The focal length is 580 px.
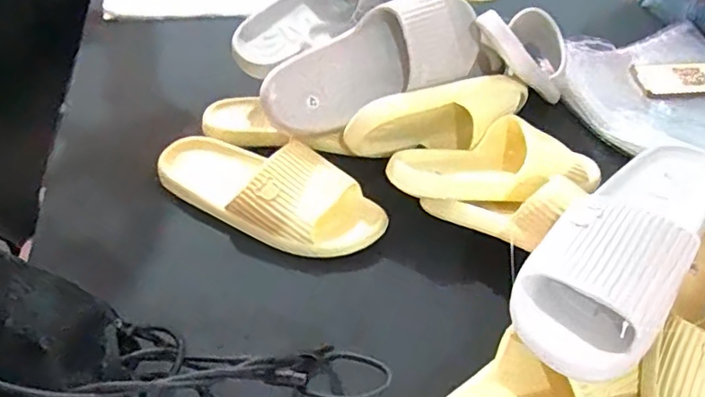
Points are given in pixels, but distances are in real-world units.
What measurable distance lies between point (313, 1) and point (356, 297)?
0.430 meters

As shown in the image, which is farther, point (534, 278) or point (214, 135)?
point (214, 135)

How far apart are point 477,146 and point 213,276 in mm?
330

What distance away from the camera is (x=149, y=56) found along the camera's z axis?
929mm

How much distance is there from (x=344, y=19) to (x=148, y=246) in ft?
1.187

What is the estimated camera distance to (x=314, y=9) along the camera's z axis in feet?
2.638

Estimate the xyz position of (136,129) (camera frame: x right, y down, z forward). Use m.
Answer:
(-0.274, -0.085, 0.804)

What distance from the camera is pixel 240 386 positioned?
1.512 ft

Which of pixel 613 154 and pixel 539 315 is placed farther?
pixel 613 154

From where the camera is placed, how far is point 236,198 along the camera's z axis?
2.058 feet

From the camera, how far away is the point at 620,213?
421 mm

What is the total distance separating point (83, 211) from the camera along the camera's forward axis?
2.202 ft

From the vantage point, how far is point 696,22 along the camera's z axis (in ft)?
3.098

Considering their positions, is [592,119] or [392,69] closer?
[392,69]

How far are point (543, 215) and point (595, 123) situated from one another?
1.042ft

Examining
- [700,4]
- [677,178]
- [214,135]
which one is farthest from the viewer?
[700,4]

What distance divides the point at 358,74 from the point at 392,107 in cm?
7.0

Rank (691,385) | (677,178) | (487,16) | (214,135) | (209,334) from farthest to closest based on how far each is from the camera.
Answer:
(214,135)
(487,16)
(209,334)
(677,178)
(691,385)

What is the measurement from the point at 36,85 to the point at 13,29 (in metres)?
0.087

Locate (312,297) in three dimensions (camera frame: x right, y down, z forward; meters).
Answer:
(-0.038, 0.100, 0.582)

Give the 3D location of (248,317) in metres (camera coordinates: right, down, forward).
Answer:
(-0.100, 0.118, 0.578)

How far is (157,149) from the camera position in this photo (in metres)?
0.757

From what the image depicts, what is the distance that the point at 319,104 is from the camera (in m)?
0.648
